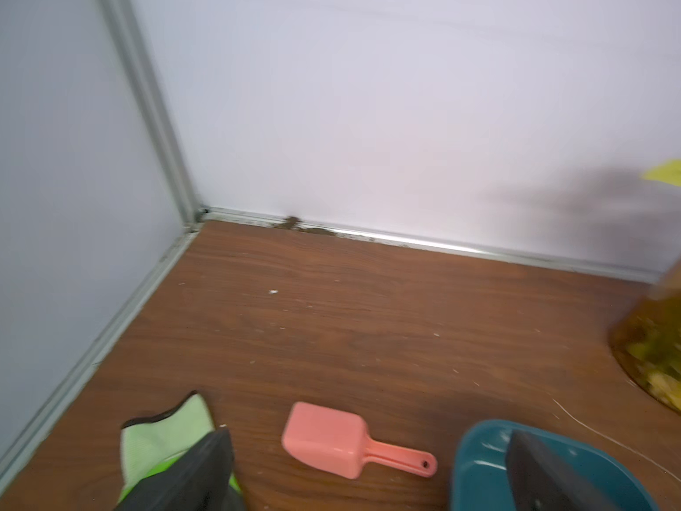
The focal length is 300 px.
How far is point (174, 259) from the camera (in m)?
0.460
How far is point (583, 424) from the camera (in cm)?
34.5
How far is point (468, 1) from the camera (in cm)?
34.3
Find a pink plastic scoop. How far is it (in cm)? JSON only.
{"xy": [328, 440], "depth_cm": 27.8}
